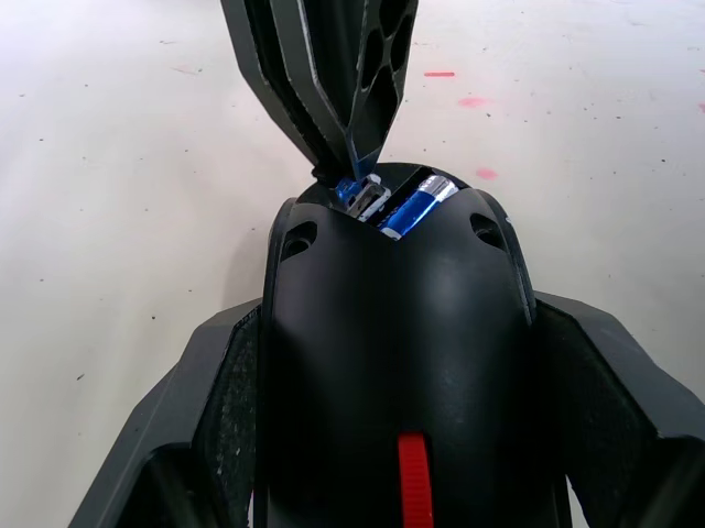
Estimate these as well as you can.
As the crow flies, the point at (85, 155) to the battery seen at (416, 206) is 4.9 inches.
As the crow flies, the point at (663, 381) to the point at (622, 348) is 0.3 inches.
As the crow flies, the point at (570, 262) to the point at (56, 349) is 5.4 inches.
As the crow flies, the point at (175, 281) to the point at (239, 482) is 2.6 inches.
